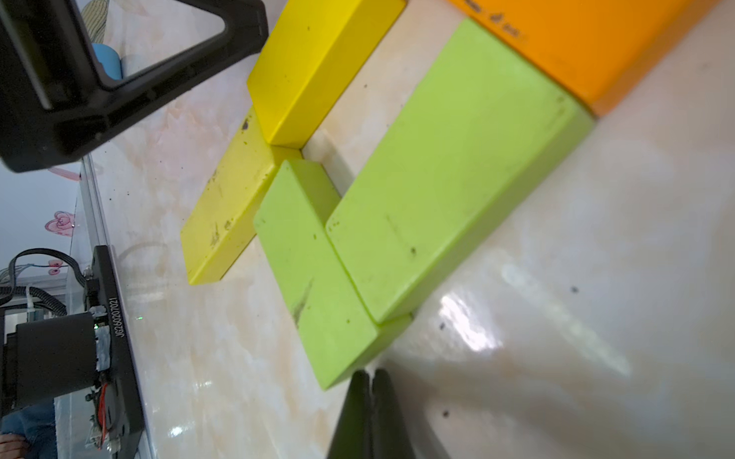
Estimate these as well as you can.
depth at pixel x=419, y=325 - 9.2 cm.
distance from camera to pixel x=348, y=218 - 8.9 cm.
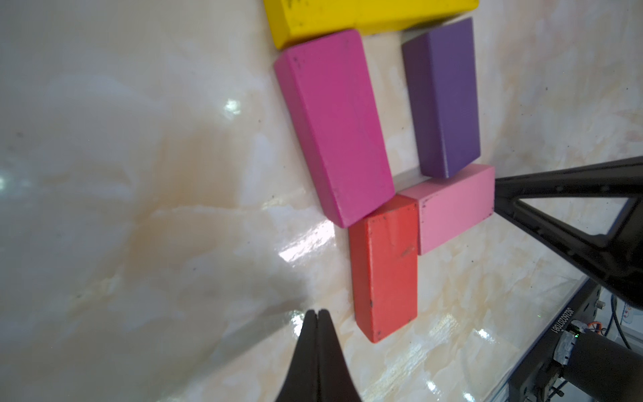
depth at pixel x=182, y=328 - 8.1 cm.
distance from camera to pixel x=481, y=354 - 19.5 cm.
